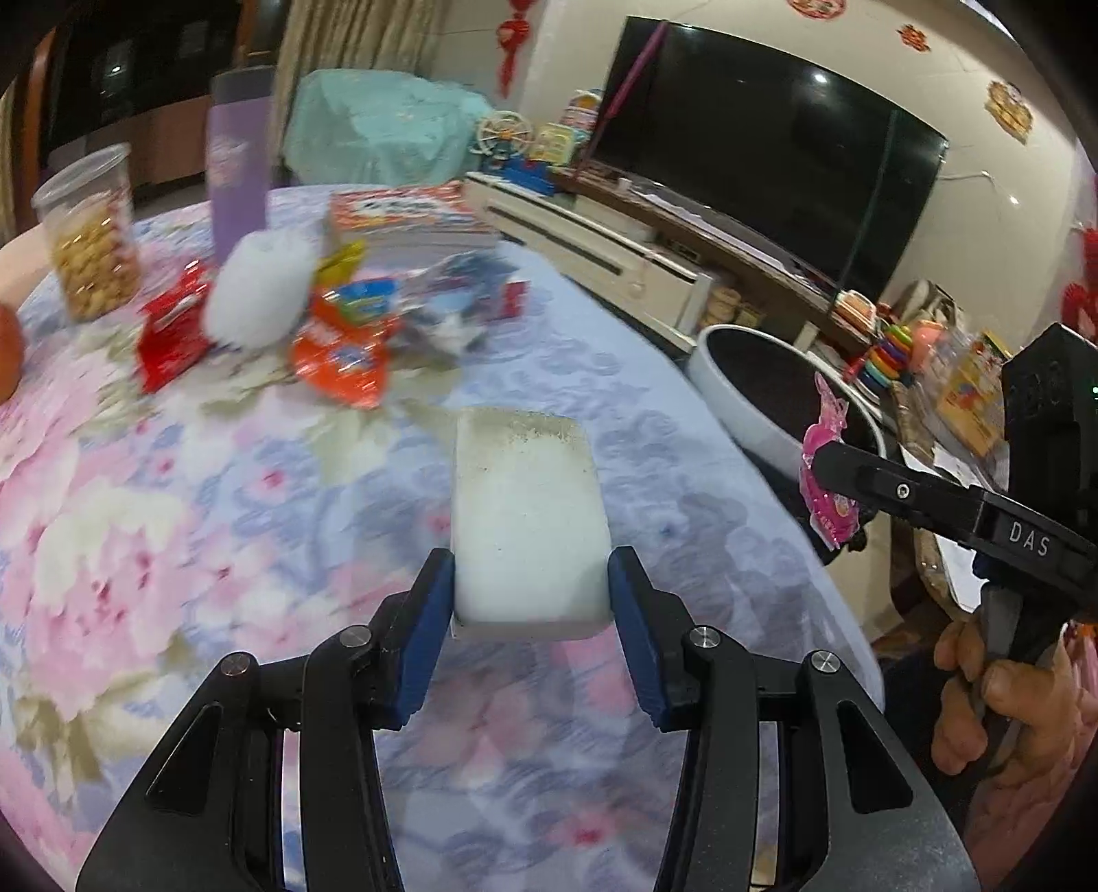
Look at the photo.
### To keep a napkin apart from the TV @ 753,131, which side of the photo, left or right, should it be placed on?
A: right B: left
B: left

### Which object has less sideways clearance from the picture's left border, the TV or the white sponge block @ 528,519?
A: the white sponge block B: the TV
A: the white sponge block

